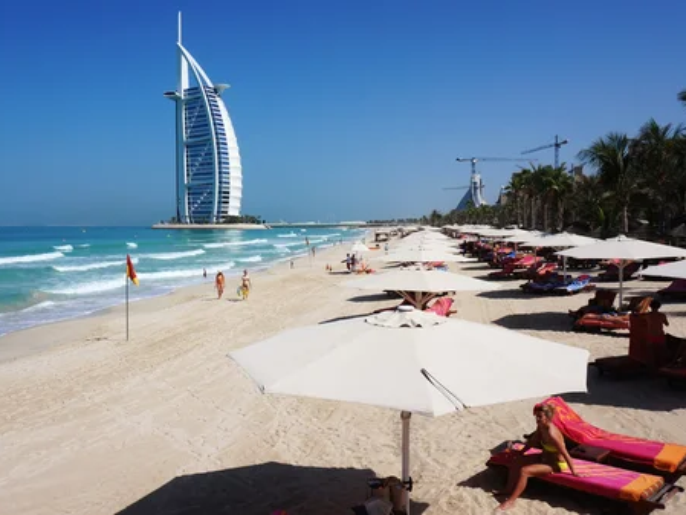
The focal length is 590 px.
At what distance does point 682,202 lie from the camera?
37486mm

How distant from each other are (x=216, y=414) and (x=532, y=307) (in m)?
9.01

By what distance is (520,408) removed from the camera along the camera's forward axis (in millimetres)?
6995

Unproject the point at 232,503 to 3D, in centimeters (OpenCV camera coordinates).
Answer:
(-93, 208, 494)

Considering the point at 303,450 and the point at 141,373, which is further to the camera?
the point at 141,373

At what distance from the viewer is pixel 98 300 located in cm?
2135

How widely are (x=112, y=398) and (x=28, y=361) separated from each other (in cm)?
409

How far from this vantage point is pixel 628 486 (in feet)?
14.5

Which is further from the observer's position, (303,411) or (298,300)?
(298,300)

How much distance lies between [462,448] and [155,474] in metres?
3.00

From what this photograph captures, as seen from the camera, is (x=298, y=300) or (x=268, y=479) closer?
(x=268, y=479)

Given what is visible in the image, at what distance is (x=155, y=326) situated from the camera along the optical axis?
49.1 ft

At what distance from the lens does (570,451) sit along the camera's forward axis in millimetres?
5026

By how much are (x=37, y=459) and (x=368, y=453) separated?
3.53 metres

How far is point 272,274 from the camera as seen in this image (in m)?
31.3

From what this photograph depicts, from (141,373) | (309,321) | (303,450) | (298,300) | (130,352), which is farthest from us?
(298,300)

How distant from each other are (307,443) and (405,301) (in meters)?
5.96

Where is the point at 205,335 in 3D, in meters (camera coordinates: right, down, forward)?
(-3.09, 1.75, 13.10)

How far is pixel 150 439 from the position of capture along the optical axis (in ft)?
21.5

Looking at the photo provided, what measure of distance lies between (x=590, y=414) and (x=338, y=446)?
2.76 metres

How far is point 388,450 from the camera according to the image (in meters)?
5.99

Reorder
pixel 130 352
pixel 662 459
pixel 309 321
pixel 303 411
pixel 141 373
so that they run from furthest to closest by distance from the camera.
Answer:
pixel 309 321, pixel 130 352, pixel 141 373, pixel 303 411, pixel 662 459

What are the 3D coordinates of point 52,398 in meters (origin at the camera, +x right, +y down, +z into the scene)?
(-4.31, 2.09, 8.51)
